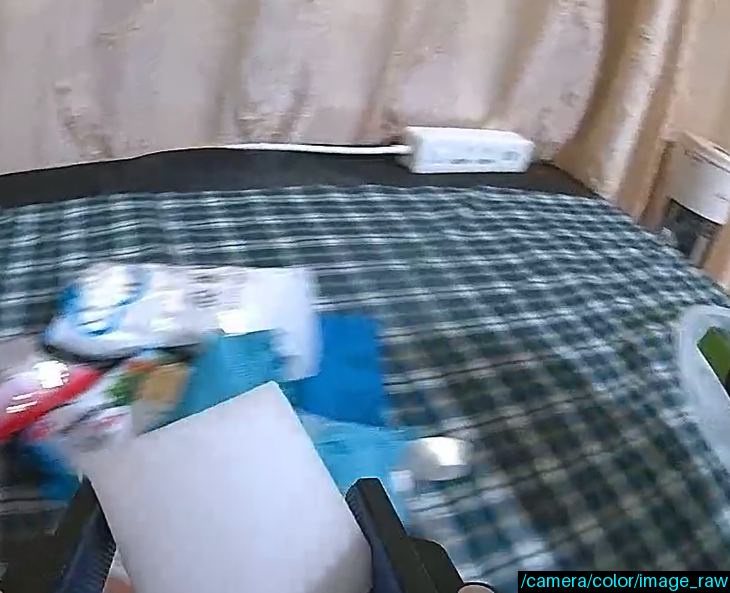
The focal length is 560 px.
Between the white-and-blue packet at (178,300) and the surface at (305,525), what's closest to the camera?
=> The surface at (305,525)
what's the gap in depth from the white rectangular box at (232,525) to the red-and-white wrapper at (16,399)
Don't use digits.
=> Eleven centimetres
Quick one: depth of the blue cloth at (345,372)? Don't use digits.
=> Twenty-seven centimetres
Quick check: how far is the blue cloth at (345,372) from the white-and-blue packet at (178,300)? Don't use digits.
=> Nine centimetres
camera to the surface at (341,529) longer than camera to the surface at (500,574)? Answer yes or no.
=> No
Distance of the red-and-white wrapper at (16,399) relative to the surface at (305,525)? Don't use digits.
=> Seventeen centimetres
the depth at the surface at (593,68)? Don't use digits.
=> Sixty-six centimetres
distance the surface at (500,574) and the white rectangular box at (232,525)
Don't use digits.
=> Seventeen centimetres
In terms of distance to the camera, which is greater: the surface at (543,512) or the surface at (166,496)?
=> The surface at (543,512)
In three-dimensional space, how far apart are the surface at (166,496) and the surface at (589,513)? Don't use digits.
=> Twenty-three centimetres
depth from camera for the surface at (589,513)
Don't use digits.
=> Twenty-five centimetres
